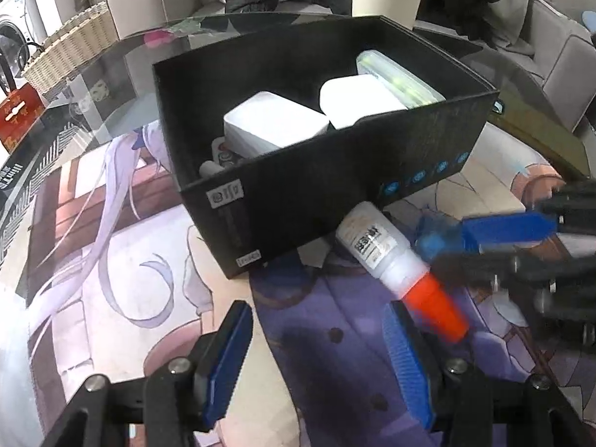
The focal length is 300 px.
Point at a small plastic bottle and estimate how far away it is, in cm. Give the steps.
Pixel: (381, 249)
Opposite edges: (390, 290), (421, 259)
Apparent span = √((421 − 390)² + (290 − 259)²) = 44 px
Real span ≈ 2.2 cm
Depth = focal length × real span / apparent span = 300 × 2.2 / 44 = 15.0 cm
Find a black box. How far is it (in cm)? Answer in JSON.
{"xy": [266, 205], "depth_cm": 11.6}
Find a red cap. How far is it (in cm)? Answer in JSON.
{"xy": [427, 297], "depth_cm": 13.4}
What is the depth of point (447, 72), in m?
0.160
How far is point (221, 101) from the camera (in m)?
0.182
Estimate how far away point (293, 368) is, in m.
0.128
